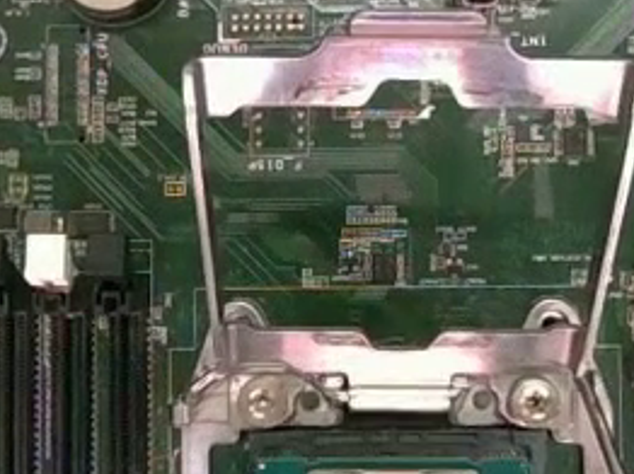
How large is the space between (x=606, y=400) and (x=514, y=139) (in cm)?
4.9

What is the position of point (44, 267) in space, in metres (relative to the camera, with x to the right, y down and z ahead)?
(-0.044, 0.005, 0.156)

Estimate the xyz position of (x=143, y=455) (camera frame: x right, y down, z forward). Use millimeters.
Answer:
(-30, 38, 171)

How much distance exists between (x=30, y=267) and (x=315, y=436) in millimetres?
55

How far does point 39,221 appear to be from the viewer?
0.17 meters

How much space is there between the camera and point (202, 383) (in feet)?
0.56

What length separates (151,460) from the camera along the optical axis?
17.1 centimetres

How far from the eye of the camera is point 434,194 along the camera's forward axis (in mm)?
171

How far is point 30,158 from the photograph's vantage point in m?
0.17

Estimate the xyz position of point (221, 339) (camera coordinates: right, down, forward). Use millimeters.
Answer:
(-17, 18, 170)

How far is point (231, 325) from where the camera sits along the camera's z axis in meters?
0.17

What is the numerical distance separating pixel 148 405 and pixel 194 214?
3.5cm

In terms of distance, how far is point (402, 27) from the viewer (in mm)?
120

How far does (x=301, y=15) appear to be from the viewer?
173mm

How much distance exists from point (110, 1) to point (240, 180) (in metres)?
0.04

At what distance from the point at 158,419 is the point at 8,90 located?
0.07m

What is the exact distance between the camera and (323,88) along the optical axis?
5.01 inches
